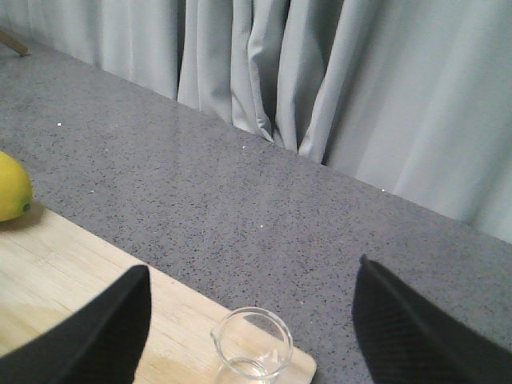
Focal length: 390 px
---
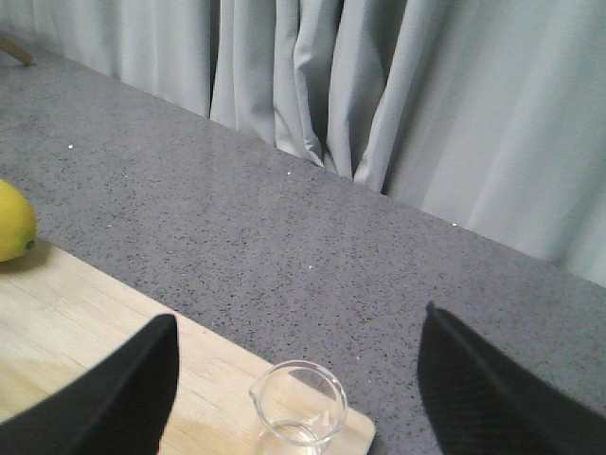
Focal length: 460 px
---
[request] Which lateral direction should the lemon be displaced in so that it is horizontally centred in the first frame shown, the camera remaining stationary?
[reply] right
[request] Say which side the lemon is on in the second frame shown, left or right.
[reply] left
